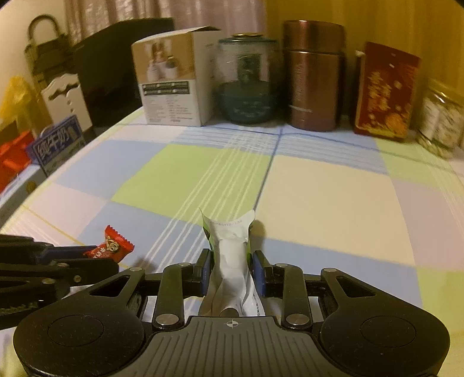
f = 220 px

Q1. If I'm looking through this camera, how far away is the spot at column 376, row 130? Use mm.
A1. 321

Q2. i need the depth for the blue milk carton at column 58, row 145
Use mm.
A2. 609

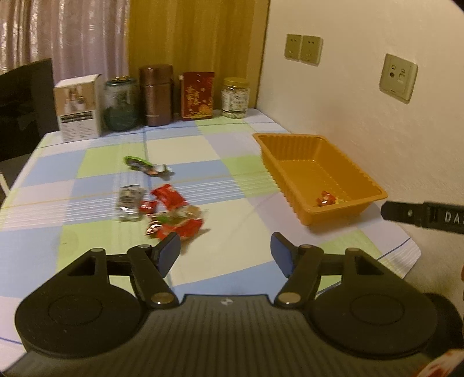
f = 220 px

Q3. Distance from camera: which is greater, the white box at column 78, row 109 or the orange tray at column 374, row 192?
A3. white box

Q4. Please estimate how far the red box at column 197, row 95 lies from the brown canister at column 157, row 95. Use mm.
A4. 132

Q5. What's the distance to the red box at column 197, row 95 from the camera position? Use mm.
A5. 659

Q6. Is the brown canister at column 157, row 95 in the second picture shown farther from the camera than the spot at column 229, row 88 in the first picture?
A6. Yes

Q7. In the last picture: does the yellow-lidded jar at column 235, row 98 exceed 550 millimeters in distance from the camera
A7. Yes

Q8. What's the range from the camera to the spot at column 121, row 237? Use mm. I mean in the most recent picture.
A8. 309

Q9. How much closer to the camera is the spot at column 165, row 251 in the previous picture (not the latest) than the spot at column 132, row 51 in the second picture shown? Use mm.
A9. 375

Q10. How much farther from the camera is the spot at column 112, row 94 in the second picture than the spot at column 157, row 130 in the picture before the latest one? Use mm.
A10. 141

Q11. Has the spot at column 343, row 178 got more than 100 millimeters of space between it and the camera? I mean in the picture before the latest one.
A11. Yes

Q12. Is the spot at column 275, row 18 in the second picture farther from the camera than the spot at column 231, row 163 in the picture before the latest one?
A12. Yes

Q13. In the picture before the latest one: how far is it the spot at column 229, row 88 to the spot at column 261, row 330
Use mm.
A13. 375

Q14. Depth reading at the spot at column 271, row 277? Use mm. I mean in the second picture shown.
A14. 275

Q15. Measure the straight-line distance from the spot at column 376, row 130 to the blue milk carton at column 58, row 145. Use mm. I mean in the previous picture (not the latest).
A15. 923

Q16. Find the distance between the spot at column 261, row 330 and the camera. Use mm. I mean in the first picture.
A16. 52

